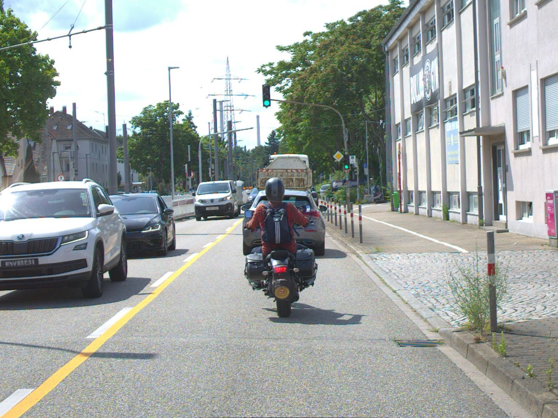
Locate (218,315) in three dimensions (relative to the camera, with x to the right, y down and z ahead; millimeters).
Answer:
(-721, 1265, 14278)

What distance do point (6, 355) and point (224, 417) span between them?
12.6 ft

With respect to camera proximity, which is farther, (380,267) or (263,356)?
(380,267)

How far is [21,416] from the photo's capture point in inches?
326

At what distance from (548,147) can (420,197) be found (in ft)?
90.9

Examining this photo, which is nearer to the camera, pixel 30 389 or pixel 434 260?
pixel 30 389

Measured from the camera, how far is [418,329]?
43.0 feet

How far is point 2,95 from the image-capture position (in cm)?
6128

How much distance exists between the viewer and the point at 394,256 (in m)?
24.4

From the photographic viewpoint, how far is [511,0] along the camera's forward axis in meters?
30.7

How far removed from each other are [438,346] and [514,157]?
68.7ft

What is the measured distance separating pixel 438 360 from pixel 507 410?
2.60 metres

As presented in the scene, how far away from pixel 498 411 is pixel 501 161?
25.6 metres

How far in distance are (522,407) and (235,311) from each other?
657 centimetres

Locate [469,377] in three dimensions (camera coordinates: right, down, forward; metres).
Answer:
(1.58, 1.39, 9.91)

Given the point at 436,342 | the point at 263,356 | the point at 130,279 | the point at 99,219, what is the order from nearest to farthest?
1. the point at 263,356
2. the point at 436,342
3. the point at 99,219
4. the point at 130,279

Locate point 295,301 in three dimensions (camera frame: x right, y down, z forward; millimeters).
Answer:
(189, 1023, 13327)

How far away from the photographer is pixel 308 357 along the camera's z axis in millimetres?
10868

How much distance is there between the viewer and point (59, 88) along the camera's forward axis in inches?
2491

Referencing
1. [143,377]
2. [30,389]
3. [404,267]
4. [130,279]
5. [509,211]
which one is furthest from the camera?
[509,211]

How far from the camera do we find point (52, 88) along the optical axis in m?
66.3

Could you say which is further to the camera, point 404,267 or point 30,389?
point 404,267

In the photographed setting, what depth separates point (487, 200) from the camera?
119ft
